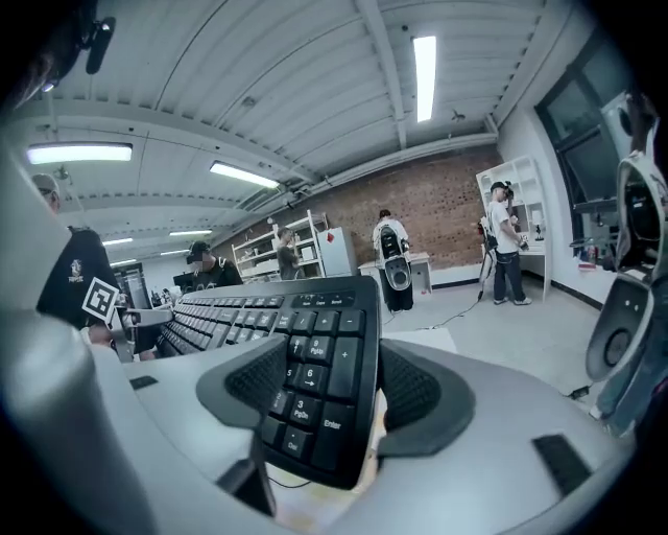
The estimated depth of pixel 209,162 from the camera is 180 cm.
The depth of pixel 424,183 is 255 cm.
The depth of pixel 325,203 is 349 cm.
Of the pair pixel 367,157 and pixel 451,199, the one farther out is pixel 367,157.
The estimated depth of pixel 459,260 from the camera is 252 cm.
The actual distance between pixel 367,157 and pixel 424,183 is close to 126 cm.
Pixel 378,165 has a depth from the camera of 257 cm.
